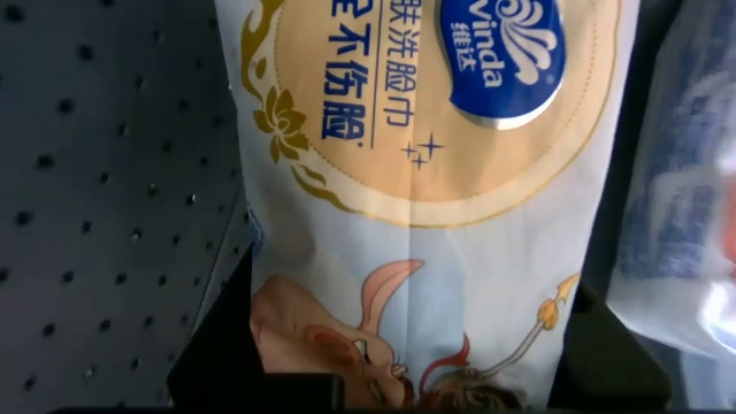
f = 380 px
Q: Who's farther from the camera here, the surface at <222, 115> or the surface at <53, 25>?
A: the surface at <222, 115>
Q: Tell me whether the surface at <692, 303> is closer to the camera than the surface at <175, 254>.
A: yes
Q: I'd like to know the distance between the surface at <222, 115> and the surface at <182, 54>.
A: ~4.1 cm
